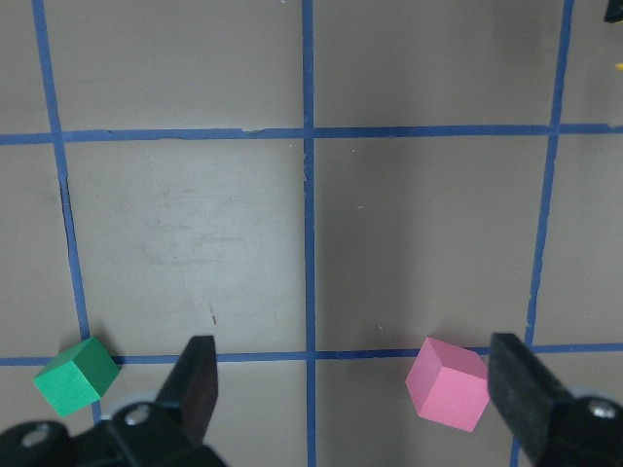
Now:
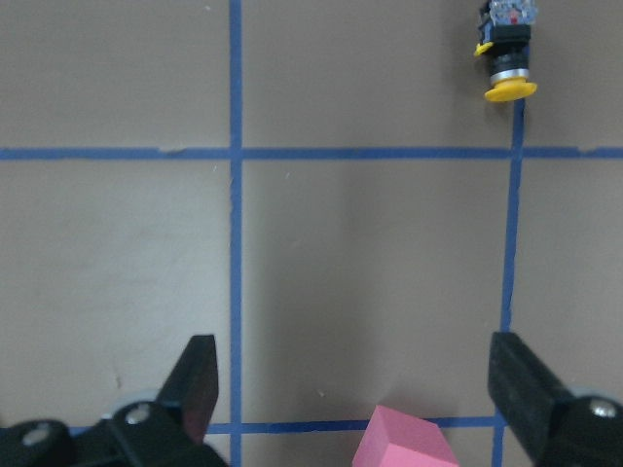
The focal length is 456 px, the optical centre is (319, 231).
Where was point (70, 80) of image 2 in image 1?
[167, 70]
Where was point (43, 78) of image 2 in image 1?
[143, 69]
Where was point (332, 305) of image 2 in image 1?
[388, 259]
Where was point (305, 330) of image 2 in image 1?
[365, 279]
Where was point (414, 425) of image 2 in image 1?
[454, 354]
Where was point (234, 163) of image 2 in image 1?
[307, 142]
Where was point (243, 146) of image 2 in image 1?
[315, 127]
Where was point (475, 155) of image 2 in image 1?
[517, 130]
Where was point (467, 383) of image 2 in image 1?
[499, 321]
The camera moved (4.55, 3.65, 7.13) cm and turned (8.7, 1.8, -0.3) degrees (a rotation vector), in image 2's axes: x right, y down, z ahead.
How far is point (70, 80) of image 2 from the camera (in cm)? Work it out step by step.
In image 1: (167, 70)
Lens distortion: small
With the camera's turn undone = (167, 70) rotated by (-8.7, -1.8, 0.3) degrees = (158, 142)
Disparity in x = 158 - 70 = 88 px
Pixels from centre = 158 - 319 = -161 px
Depth = (focal length × move right - pixels from centre × move ahead) / disparity = (456 × 4.55 - (-161) × 7.13) / 88 = (2074.8 - (-1147.93)) / 88 = 3222.73 / 88 = 36.6 cm
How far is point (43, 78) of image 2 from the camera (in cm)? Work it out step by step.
In image 1: (143, 69)
Lens distortion: small
With the camera's turn undone = (143, 69) rotated by (-8.7, -1.8, 0.3) degrees = (135, 141)
Disparity in x = 135 - 43 = 92 px
Pixels from centre = 135 - 319 = -184 px
Depth = (focal length × move right - pixels from centre × move ahead) / disparity = (456 × 4.55 - (-184) × 7.13) / 92 = (2074.8 - (-1311.92)) / 92 = 3386.72 / 92 = 36.8 cm
